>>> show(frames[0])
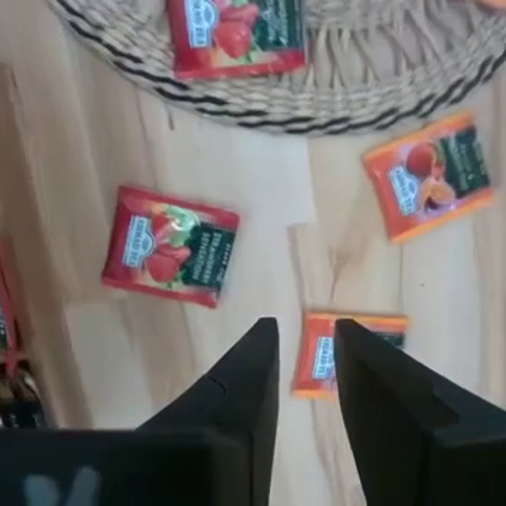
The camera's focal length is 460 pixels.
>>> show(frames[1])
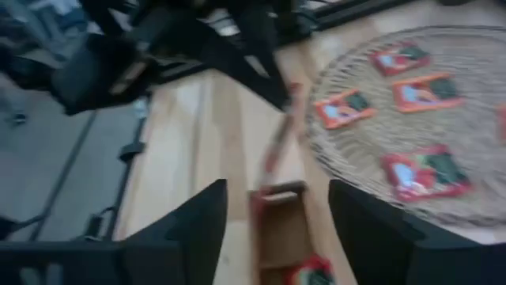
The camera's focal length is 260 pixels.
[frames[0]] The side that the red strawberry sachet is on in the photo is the left.
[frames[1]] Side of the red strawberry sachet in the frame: right.
